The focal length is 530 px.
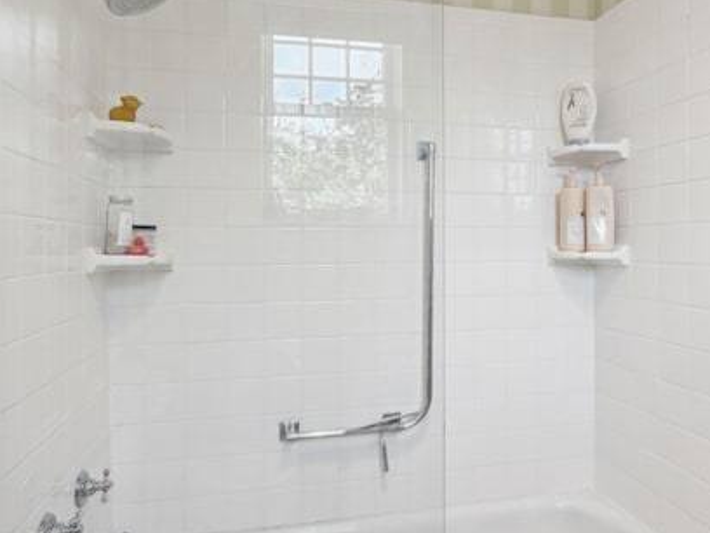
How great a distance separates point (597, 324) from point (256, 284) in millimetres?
1110

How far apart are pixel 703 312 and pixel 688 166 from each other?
370mm

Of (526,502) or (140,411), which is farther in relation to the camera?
(526,502)

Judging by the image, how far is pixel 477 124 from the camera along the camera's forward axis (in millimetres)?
1606

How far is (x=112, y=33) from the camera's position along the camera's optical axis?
1.19 m

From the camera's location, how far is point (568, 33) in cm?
165

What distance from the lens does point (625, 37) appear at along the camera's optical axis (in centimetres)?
152

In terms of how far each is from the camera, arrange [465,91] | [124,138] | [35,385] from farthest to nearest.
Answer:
[465,91], [124,138], [35,385]

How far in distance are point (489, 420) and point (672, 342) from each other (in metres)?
0.58

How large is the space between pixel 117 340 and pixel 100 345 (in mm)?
42

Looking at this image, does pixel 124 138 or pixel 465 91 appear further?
pixel 465 91

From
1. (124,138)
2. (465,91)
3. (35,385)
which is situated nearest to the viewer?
(35,385)

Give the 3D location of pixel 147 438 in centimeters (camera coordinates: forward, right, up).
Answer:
(135, -51, -42)

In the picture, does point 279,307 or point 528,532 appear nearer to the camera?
point 279,307

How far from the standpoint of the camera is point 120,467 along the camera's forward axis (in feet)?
4.44

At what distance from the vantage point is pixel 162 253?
50.6 inches

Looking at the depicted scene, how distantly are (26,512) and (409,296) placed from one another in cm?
89

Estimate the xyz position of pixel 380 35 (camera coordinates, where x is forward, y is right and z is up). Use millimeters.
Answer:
(1273, 64, 562)

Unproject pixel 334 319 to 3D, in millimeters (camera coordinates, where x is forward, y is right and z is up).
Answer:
(1293, -46, -128)

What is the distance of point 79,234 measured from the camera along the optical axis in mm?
1155

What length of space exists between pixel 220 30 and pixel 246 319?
0.68 meters

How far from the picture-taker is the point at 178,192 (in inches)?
50.1

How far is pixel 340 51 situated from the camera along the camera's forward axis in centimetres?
125
